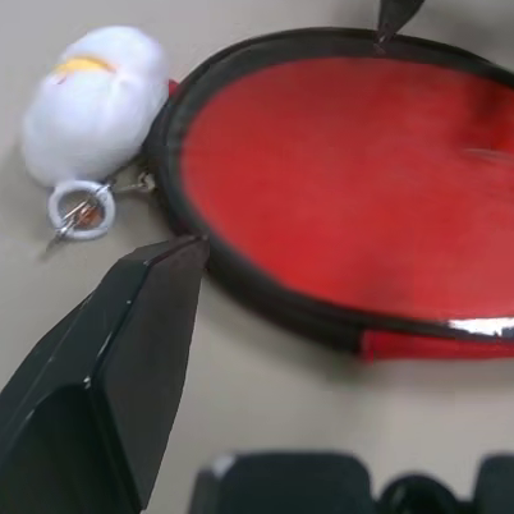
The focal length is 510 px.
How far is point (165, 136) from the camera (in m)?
0.19
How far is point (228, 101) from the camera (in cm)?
21.4
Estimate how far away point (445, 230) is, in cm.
18.2
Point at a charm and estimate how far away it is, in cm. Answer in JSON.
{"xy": [96, 97], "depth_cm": 17.6}
